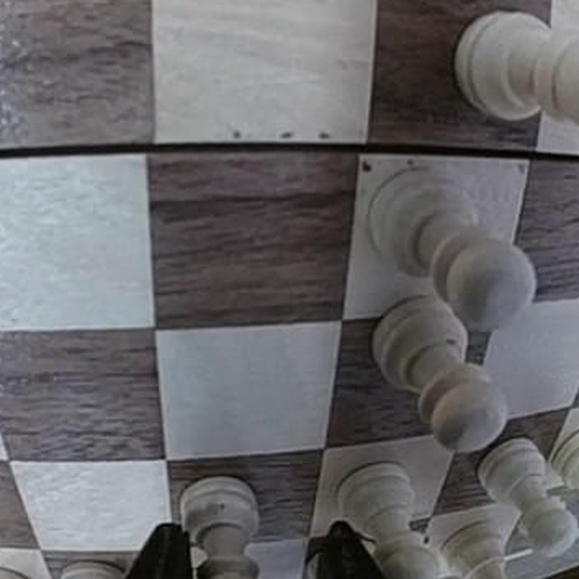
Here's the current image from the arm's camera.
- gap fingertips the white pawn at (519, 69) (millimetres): 89
